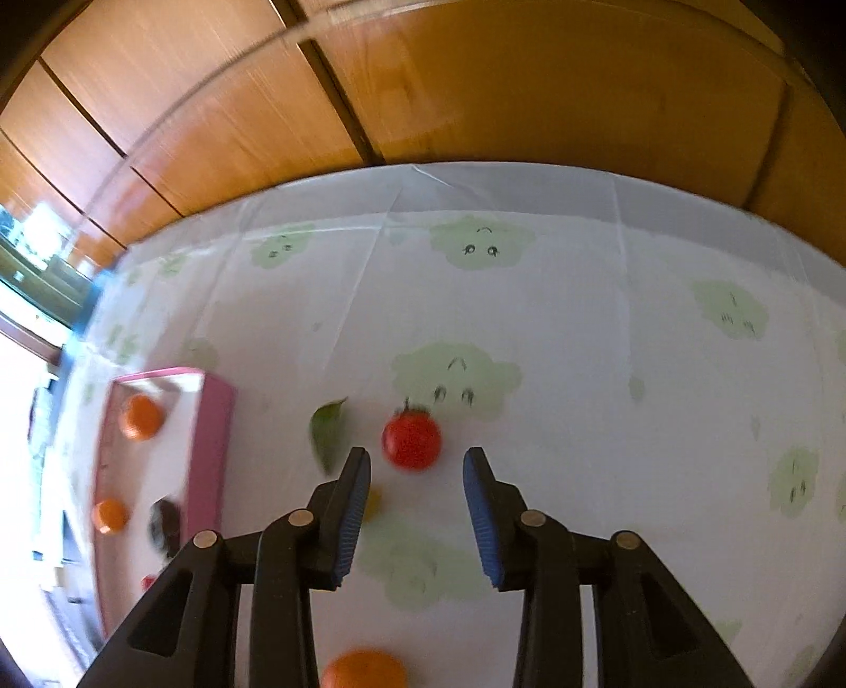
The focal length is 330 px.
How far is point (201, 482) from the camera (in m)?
0.17
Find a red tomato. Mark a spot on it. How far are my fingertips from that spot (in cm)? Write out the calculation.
Where the fingertips would meet: at (418, 458), depth ≈ 12.9 cm
Red tomato: at (410, 435), depth ≈ 14.6 cm
Ahead = object depth − fingertip depth = 14.6 − 12.9 = 1.7 cm
Right of the fingertips ≈ -0.4 cm
Down from the fingertips ≈ -0.6 cm
Total distance = √(ahead² + right² + down²) = √(1.7² + (-0.4)² + (-0.6)²) = 1.8 cm
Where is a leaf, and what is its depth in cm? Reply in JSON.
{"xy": [324, 428], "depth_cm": 17.0}
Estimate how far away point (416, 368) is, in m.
0.18
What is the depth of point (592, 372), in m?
0.15
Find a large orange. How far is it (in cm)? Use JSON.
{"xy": [142, 416], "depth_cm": 19.4}
